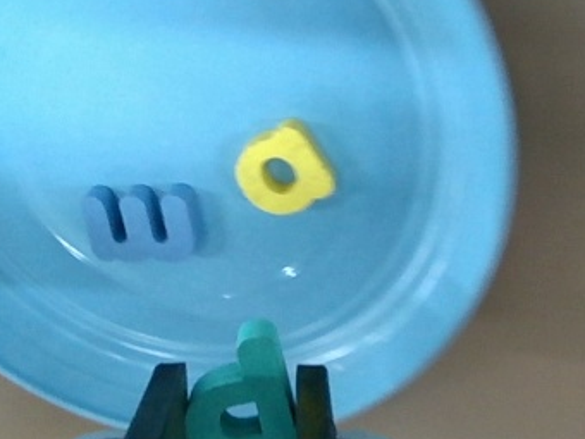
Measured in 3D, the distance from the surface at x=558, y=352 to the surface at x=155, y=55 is 16 centimetres.
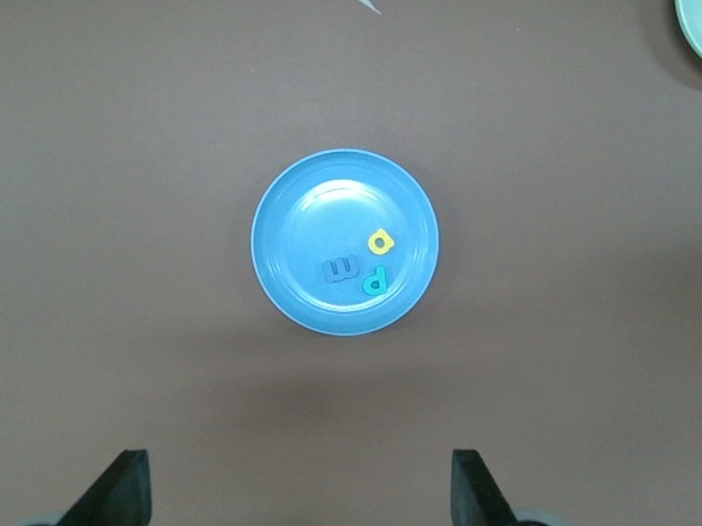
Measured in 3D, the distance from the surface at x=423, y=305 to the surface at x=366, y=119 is 21 centimetres.
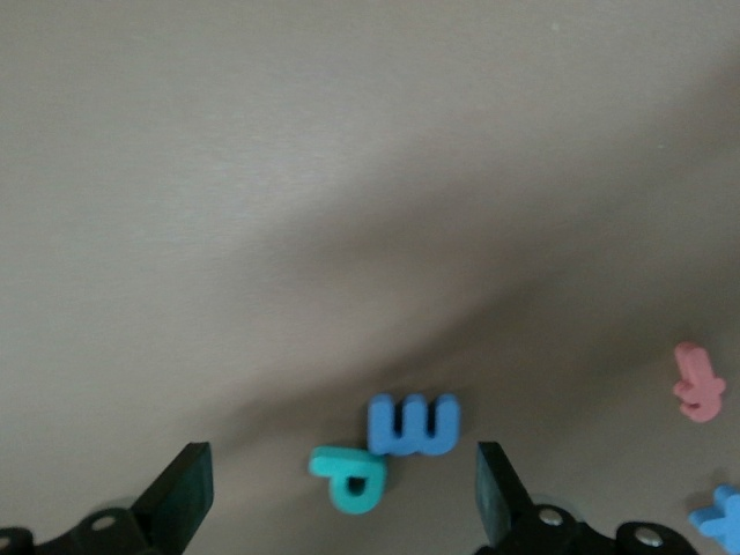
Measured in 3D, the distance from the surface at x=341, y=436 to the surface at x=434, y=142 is 13 centimetres.
